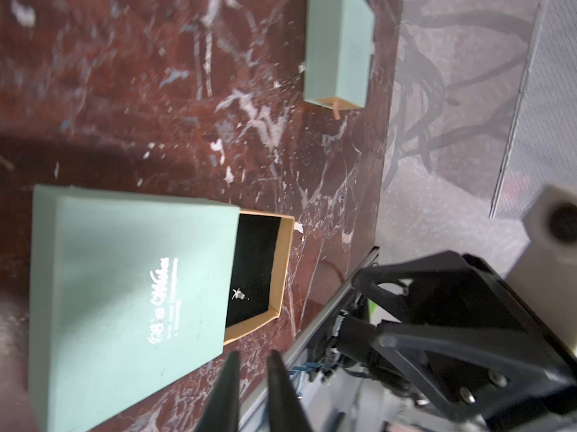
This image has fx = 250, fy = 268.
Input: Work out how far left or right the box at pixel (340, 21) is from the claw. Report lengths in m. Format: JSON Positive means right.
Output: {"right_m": 0.079}
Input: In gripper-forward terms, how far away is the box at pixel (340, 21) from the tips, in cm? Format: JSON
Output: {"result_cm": 21.5}
